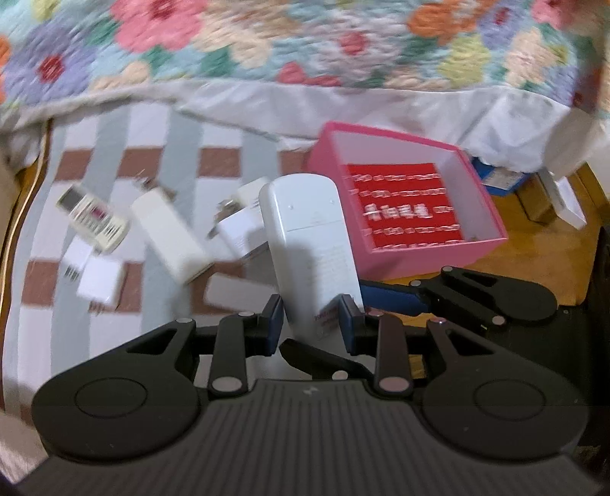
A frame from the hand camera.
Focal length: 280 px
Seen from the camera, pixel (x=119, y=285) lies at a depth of 281 millimeters.
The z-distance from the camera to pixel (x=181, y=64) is 356 millimeters.
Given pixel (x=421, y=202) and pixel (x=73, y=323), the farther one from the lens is pixel (x=421, y=202).
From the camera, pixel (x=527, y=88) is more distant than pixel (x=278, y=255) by 271 millimeters.
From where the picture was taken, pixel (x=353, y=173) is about 461 millimeters away.
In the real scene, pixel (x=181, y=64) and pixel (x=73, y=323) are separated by 403 millimeters, point to point.
